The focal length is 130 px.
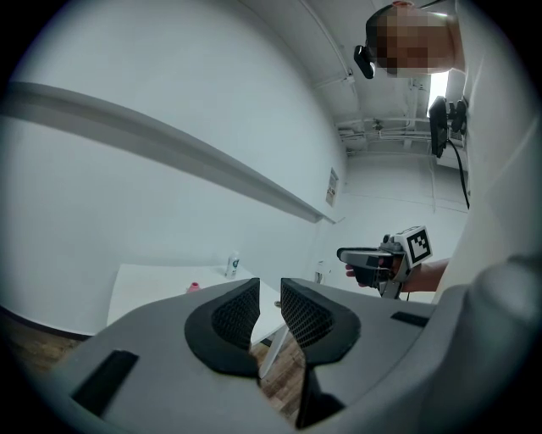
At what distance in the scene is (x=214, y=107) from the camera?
565 millimetres

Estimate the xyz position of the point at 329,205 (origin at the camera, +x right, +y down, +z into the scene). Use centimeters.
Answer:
(99.8, -21.2, 210.3)

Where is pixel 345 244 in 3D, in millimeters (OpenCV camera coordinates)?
(1497, 544, 2370)

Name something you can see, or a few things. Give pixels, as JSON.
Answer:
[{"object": "table", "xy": [152, 285]}]

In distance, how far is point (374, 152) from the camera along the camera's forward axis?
2172 millimetres

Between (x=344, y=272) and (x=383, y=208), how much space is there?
1.490 meters

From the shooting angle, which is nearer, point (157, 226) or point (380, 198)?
point (157, 226)

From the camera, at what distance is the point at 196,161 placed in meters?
0.710

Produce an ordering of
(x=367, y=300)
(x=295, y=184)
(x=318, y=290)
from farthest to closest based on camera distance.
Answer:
(x=295, y=184)
(x=318, y=290)
(x=367, y=300)

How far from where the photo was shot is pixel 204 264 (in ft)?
2.777

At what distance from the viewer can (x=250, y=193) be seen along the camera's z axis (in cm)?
105.9

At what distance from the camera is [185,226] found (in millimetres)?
727

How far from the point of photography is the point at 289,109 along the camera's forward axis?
100.3 centimetres

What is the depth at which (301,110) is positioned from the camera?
113.3 centimetres

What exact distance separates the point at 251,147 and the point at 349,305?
3.075 feet

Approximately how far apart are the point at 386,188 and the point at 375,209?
0.519 m

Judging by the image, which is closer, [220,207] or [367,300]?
[367,300]

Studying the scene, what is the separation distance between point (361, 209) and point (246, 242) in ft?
7.980
